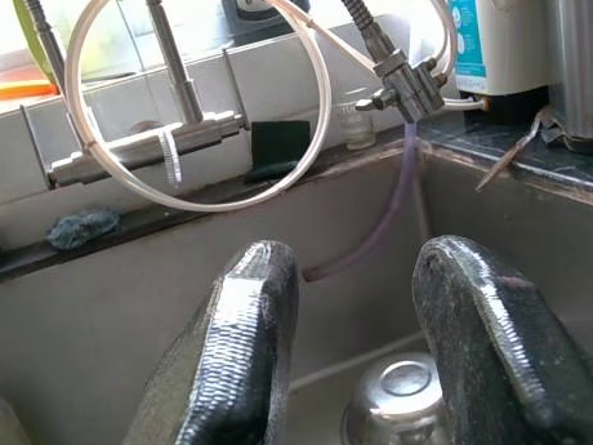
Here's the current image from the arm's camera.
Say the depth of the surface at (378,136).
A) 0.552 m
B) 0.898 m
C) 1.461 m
A) 0.552 m
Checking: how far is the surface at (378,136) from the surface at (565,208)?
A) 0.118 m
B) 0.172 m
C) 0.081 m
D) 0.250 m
D) 0.250 m
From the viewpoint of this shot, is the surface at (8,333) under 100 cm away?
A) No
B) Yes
B) Yes
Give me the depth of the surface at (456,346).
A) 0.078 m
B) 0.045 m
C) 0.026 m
A) 0.078 m
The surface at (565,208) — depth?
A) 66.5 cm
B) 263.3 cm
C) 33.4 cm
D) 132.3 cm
C) 33.4 cm
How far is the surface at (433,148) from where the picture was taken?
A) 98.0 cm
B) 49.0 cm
B) 49.0 cm
